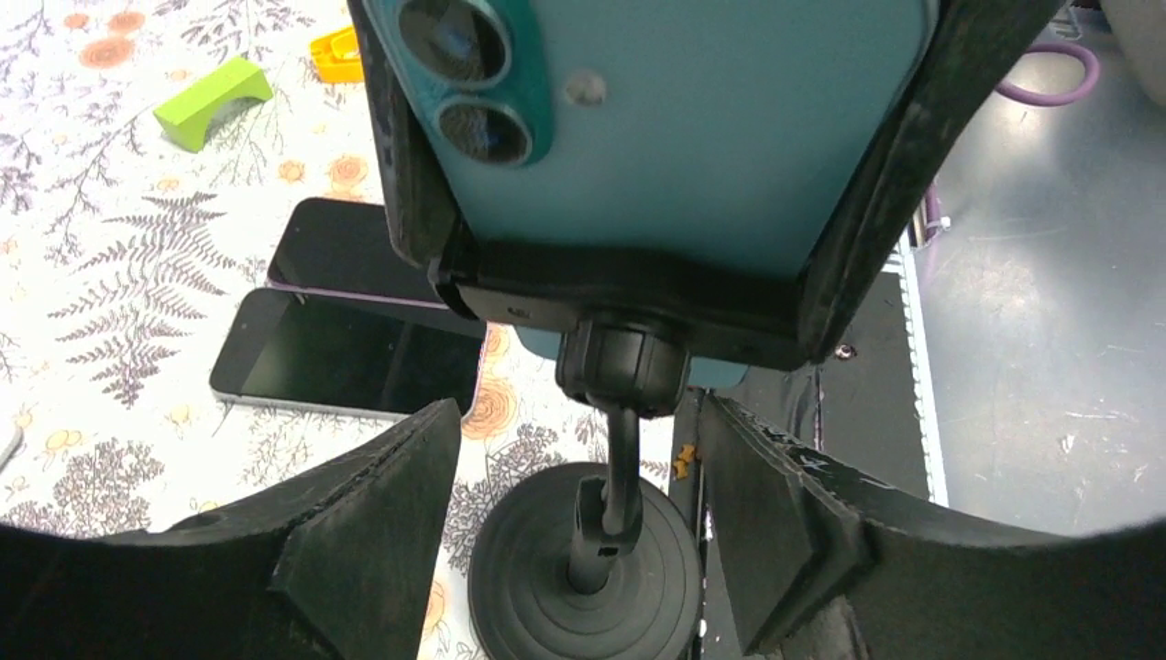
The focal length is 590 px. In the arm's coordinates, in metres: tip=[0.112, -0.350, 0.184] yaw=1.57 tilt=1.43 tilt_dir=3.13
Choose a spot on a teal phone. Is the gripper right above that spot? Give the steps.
Teal phone: pixel (657, 124)
Spot straight below the gripper: (577, 410)
Gap right in the image ≈ 0.009 m
Gap up in the image ≈ 0.009 m
Image right, in the arm's axes = (cos(yaw), sin(yaw)) = (cos(1.57), sin(1.57)) = (0.001, 1.000)
Image up, in the arm's axes = (-sin(yaw), cos(yaw)) = (-1.000, 0.001)
Move = gap right × image right + gap up × image up = 0.009 × (0.001, 1.000) + 0.009 × (-1.000, 0.001) = (-0.009, 0.009) m
Goal = tip + move = (0.112, -0.350) + (-0.009, 0.009) = (0.103, -0.341) m
Length of the move = √((-0.009)² + 0.009²) = 0.013 m
Lined up (within 0.02 m)? 0.013 < 0.02, so yes
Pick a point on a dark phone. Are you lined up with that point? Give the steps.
Dark phone: pixel (333, 260)
Spot straight below the gripper: (577, 410)
Gap right in the image ≈ -0.147 m
Gap up in the image ≈ 0.169 m
Image right, in the arm's axes = (cos(yaw), sin(yaw)) = (cos(1.57), sin(1.57)) = (0.001, 1.000)
Image up, in the arm's axes = (-sin(yaw), cos(yaw)) = (-1.000, 0.001)
Move = gap right × image right + gap up × image up = -0.147 × (0.001, 1.000) + 0.169 × (-1.000, 0.001) = (-0.169, -0.147) m
Goal = tip + move = (0.112, -0.350) + (-0.169, -0.147) = (-0.057, -0.497) m
Length of the move = √((-0.169)² + (-0.147)²) = 0.224 m
Lined up (within 0.02 m)? 0.224 ≥ 0.02, so no
